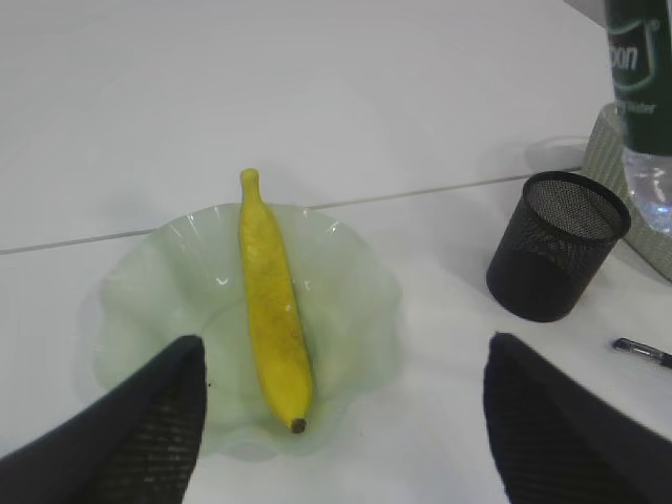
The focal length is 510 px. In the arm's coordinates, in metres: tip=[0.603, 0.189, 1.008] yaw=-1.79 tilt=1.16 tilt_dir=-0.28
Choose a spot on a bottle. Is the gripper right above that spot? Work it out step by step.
Bottle: pixel (637, 25)
Going straight down, the gripper lands: below the picture
Error right in the picture ~ 0.082 m
Error up in the picture ~ 0.093 m
Picture right, in the arm's axes = (cos(yaw), sin(yaw)) = (cos(-1.79), sin(-1.79)) = (-0.217, -0.976)
Picture up, in the arm's axes = (-sin(yaw), cos(yaw)) = (0.976, -0.217)
Move = error right * picture right + error up * picture up = 0.082 * (-0.217, -0.976) + 0.093 * (0.976, -0.217) = (0.073, -0.100) m
New position = tip + move = (0.603, 0.189) + (0.073, -0.100) = (0.676, 0.089) m
Length of the move = sqrt(0.073**2 + (-0.100)**2) = 0.124 m
Lined up (within 0.02 m)? 0.124 >= 0.02, so no
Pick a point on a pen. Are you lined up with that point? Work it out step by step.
Pen: pixel (662, 357)
Going straight down, the gripper lands: below the picture
Error right in the picture ~ 0.297 m
Error up in the picture ~ 0.174 m
Picture right, in the arm's axes = (cos(yaw), sin(yaw)) = (cos(-1.79), sin(-1.79)) = (-0.217, -0.976)
Picture up, in the arm's axes = (-sin(yaw), cos(yaw)) = (0.976, -0.217)
Move = error right * picture right + error up * picture up = 0.297 * (-0.217, -0.976) + 0.174 * (0.976, -0.217) = (0.105, -0.328) m
New position = tip + move = (0.603, 0.189) + (0.105, -0.328) = (0.708, -0.139) m
Length of the move = sqrt(0.105**2 + (-0.328)**2) = 0.344 m
Lined up (within 0.02 m)? 0.344 >= 0.02, so no
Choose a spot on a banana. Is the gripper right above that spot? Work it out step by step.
Banana: pixel (276, 333)
Going straight down, the gripper lands: below the picture
Error right in the picture ~ -0.020 m
Error up in the picture ~ 0.151 m
Picture right, in the arm's axes = (cos(yaw), sin(yaw)) = (cos(-1.79), sin(-1.79)) = (-0.217, -0.976)
Picture up, in the arm's axes = (-sin(yaw), cos(yaw)) = (0.976, -0.217)
Move = error right * picture right + error up * picture up = -0.020 * (-0.217, -0.976) + 0.151 * (0.976, -0.217) = (0.152, -0.013) m
New position = tip + move = (0.603, 0.189) + (0.152, -0.013) = (0.755, 0.176) m
Length of the move = sqrt(0.152**2 + (-0.013)**2) = 0.153 m
Lined up (within 0.02 m)? 0.153 >= 0.02, so no
